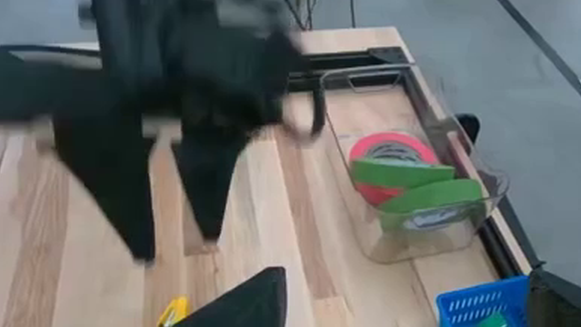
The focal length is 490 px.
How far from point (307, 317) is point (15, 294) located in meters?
0.309

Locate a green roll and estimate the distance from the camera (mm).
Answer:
[429,193], 490 mm

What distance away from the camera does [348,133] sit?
728 millimetres

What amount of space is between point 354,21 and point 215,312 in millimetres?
2722

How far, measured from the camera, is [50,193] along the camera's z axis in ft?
2.138

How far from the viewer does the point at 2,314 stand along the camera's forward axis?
0.533 m

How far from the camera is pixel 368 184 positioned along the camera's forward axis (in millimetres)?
534

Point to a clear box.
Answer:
(410, 235)

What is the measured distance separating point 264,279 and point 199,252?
0.502 meters

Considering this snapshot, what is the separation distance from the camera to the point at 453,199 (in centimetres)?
48.7

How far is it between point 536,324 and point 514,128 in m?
2.171

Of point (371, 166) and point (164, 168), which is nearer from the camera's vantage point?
point (371, 166)

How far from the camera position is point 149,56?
278mm

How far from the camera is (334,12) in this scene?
8.980 feet

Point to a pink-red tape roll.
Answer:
(392, 151)

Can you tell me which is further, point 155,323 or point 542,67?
point 542,67

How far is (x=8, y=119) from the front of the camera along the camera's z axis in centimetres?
23.0

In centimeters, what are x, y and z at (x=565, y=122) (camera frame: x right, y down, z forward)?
(123.9, -18.9, 206.8)

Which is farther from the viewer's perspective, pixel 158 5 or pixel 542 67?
pixel 542 67

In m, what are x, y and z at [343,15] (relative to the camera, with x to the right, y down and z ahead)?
(0.302, -0.798, 2.713)
